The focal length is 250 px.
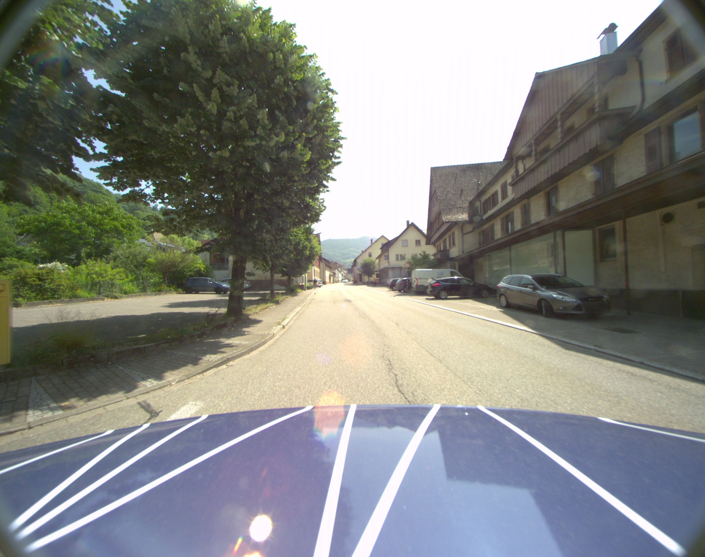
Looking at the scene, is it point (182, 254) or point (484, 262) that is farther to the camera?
point (182, 254)

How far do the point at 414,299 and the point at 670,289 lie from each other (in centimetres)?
1173

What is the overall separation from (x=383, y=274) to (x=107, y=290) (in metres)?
47.1

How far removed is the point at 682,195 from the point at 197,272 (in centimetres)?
3017

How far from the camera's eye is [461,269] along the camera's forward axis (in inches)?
947

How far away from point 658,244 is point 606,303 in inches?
108

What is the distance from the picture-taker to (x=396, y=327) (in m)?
8.14

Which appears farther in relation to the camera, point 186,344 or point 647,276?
point 647,276

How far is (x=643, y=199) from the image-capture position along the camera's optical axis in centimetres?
661

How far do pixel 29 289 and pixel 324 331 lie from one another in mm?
14746

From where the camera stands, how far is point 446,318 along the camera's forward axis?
32.9ft

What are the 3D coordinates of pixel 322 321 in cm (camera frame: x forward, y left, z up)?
(990, 127, -161)

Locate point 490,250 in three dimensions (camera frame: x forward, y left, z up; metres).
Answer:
(16.86, -9.32, 2.09)

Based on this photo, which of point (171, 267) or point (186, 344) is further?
point (171, 267)

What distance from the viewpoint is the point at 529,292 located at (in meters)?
9.38

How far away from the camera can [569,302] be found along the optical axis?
7.87 metres

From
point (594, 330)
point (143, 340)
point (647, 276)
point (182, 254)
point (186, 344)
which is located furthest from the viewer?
point (182, 254)

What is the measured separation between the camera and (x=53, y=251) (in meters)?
29.2

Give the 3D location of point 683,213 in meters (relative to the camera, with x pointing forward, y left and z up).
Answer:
(7.32, -9.73, 1.98)

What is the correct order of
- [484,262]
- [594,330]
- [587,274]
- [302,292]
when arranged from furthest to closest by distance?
[302,292] > [484,262] > [587,274] > [594,330]

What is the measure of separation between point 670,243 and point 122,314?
784 inches

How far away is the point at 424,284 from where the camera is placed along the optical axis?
21.1 metres

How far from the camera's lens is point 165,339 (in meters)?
5.93
